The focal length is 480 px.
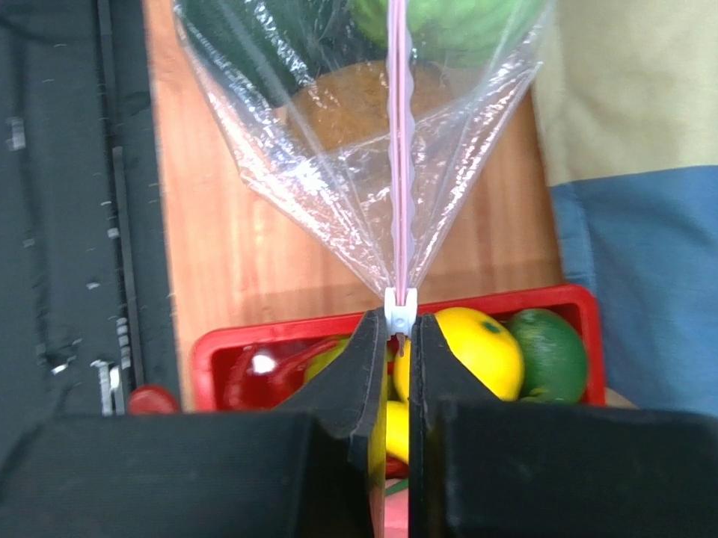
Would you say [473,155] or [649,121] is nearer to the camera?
[473,155]

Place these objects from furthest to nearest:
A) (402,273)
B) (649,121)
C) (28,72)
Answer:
(28,72), (649,121), (402,273)

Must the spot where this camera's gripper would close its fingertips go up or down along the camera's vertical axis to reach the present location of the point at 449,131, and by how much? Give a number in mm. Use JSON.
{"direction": "up", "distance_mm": 59}

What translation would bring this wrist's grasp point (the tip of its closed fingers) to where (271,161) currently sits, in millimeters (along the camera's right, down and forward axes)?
(-39, -52, 11)

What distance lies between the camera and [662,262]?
29.1 cm

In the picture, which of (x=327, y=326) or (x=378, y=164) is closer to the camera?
(x=378, y=164)

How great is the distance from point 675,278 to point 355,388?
11.01 inches

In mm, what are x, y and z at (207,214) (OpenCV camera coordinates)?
(-124, -45, 409)

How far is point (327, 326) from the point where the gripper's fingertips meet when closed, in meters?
0.192

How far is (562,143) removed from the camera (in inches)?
13.58

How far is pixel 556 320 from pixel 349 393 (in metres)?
0.278

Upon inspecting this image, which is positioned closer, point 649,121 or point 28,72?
point 649,121

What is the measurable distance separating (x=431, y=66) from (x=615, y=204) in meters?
0.231

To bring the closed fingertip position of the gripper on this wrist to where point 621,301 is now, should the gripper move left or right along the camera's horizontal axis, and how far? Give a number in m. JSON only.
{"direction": "right", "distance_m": 0.173}

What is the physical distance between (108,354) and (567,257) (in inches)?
14.71

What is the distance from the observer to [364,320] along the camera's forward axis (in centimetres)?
13.8

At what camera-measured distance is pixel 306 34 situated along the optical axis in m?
0.149

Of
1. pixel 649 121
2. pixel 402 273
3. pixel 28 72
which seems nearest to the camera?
pixel 402 273

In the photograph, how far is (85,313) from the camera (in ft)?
1.323

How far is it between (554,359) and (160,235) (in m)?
0.323

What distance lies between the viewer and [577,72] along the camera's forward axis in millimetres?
332

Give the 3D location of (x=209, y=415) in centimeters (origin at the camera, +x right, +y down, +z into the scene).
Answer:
(-1.1, 1.0, 3.5)

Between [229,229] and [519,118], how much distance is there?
26.9 centimetres

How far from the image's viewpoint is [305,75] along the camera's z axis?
0.499 ft

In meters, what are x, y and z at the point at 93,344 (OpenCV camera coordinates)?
(-0.213, 0.061, 0.404)

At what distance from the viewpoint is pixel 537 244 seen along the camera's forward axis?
1.384 feet

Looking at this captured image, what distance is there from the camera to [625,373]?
0.325 m
